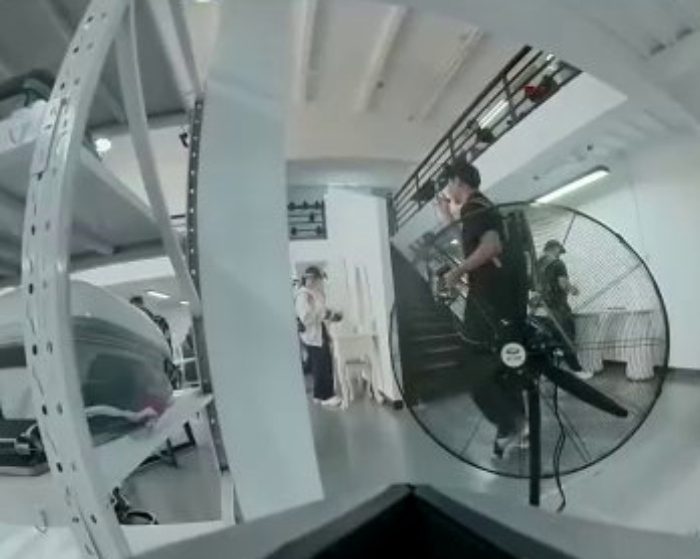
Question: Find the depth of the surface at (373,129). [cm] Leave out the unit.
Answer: 586.0

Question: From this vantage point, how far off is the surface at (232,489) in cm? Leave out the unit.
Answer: 65.0

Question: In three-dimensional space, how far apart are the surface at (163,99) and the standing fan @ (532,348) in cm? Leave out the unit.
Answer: 123.0

